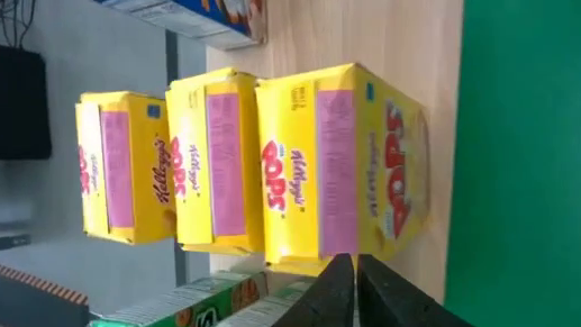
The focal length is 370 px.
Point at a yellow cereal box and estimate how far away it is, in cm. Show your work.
Position in the image: (121, 119)
Opposite edges: (120, 92), (131, 243)
Size in pixels = sqrt((131 - 120)**2 + (243 - 92)**2) = 151 px
True size ~ 7.1 cm
Distance from the camera = focal length * true size / size in pixels = 370 * 7.1 / 151 = 17.4 cm
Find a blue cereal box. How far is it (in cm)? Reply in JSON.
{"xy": [224, 23], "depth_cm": 22.9}
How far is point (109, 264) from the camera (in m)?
2.032
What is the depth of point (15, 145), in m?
1.951
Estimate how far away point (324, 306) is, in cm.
7.2
